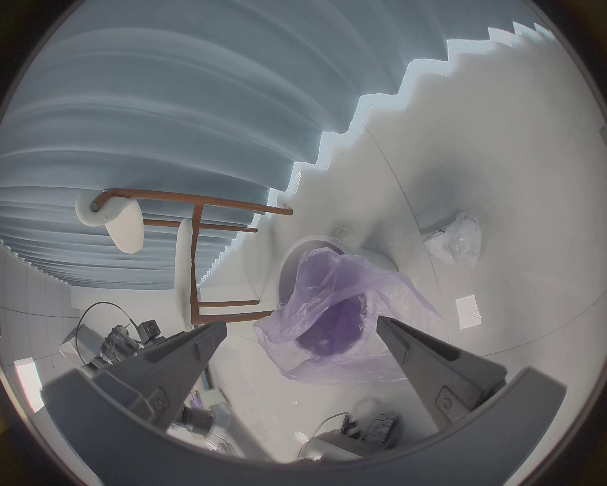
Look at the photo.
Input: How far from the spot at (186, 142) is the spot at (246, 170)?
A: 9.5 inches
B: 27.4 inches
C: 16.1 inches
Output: A
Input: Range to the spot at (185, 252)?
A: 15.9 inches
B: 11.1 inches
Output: A
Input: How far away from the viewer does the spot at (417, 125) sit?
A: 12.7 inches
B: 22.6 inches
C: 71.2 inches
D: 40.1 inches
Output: A
